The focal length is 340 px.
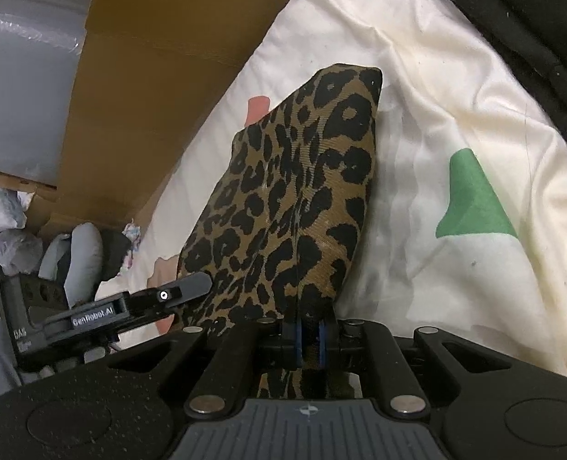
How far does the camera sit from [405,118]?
6.67 inches

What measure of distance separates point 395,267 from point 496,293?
0.193 feet

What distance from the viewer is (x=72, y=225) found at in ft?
2.701

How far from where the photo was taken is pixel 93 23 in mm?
286

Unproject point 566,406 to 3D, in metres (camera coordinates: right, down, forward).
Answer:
(0.055, 0.035, 0.042)

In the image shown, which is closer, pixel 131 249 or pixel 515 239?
pixel 515 239

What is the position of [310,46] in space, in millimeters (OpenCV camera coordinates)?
(19, -154, 254)

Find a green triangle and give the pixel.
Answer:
(475, 197)

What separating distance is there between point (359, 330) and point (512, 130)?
0.106m

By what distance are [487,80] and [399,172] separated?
6.8 cm

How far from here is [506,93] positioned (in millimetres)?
118

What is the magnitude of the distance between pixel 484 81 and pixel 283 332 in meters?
0.142

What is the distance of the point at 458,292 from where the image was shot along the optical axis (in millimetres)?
125

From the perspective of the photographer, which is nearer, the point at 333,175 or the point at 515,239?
the point at 515,239

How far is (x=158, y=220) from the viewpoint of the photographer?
1.786ft

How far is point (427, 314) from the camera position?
0.136m

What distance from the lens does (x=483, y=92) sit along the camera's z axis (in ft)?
0.419
